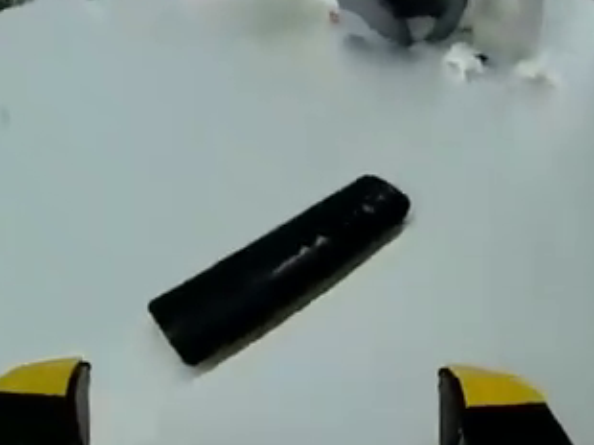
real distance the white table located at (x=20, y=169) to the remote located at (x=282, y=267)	22.1 cm
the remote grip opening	4.1 cm
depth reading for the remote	19.3 cm
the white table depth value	27.3 cm
